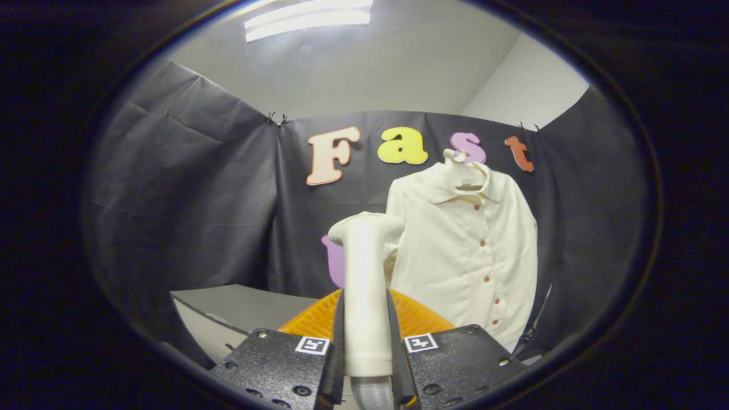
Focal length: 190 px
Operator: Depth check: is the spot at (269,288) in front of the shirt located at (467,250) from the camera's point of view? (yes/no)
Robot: no
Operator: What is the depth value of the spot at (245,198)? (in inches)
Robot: That's 25.5 in.
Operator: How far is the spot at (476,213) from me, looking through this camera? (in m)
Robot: It's roughly 0.408 m from the lens.
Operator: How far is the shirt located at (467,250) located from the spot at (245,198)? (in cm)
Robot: That's roughly 79.8 cm.
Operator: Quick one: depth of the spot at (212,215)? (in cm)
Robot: Close to 50.0 cm.
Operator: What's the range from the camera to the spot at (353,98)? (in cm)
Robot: That's 194.5 cm.
